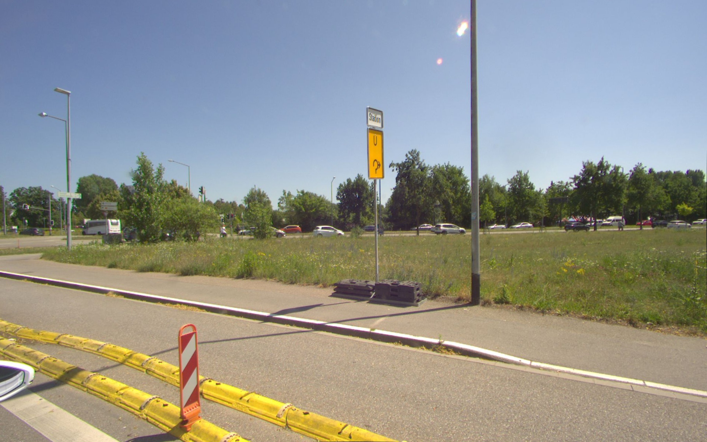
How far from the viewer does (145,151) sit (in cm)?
2444

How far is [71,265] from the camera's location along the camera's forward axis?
541 inches

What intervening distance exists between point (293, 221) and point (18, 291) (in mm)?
63489

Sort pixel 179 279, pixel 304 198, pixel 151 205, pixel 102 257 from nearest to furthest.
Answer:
pixel 179 279, pixel 102 257, pixel 151 205, pixel 304 198

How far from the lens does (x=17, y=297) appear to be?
8.23 meters

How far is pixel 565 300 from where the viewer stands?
6552 mm

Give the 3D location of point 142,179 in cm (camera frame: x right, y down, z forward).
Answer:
(-1408, -311, 2406)

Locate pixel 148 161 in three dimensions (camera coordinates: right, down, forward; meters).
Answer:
(-13.71, -4.28, 24.13)

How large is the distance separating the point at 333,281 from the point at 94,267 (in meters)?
9.83

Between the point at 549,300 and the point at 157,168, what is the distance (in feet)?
82.8

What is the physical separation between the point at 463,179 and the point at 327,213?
94.1 feet

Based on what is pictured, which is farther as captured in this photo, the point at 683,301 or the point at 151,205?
the point at 151,205

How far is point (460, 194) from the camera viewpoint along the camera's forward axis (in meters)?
72.8

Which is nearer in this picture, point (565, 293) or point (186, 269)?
point (565, 293)

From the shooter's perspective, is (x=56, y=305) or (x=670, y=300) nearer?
(x=670, y=300)

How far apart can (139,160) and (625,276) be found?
2647 centimetres

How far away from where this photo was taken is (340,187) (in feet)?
230

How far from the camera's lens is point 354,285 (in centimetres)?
712

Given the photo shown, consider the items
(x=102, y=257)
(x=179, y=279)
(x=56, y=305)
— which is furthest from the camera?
(x=102, y=257)

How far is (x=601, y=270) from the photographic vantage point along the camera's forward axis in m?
9.88

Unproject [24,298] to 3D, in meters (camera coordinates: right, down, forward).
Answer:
(-7.41, 1.53, 8.13)

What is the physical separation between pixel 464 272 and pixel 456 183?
64.8 m

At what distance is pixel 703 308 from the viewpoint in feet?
17.8
